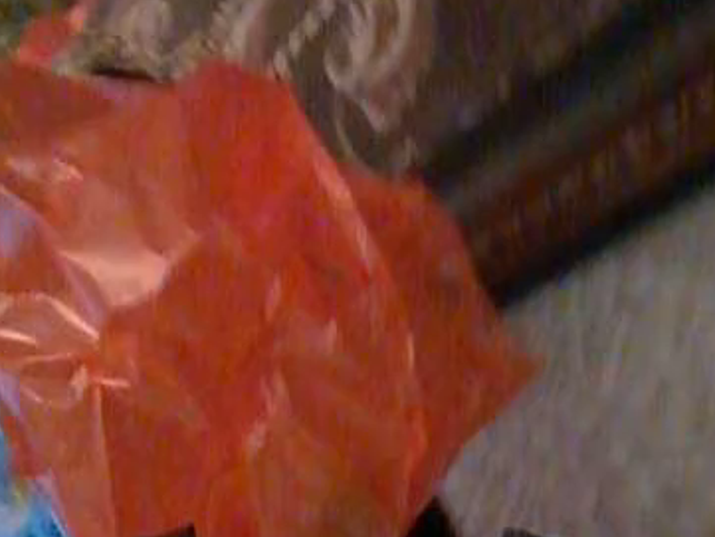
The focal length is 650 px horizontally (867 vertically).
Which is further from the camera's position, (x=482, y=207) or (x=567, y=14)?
(x=482, y=207)

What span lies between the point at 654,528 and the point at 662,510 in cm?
1.5

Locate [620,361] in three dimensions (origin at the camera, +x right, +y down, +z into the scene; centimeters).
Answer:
(29.8, 8.1, 74.9)

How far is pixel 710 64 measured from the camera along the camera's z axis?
699mm

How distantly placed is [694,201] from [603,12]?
29.5cm

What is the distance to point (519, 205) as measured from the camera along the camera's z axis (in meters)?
0.810

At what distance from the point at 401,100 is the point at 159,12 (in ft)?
1.249

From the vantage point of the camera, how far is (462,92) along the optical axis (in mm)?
676

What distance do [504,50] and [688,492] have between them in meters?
0.356

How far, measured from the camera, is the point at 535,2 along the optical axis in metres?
0.630

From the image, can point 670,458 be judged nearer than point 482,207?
Yes

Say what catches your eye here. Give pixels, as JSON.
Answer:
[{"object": "bag", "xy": [197, 323]}]

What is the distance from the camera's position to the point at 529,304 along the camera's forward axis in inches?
35.89

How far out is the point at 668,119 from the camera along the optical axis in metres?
0.732

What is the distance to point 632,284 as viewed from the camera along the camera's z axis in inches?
31.83

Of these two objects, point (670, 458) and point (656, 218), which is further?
point (656, 218)

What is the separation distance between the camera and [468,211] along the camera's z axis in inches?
32.61

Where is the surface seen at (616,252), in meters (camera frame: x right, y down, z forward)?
(0.333, -0.013, 0.858)
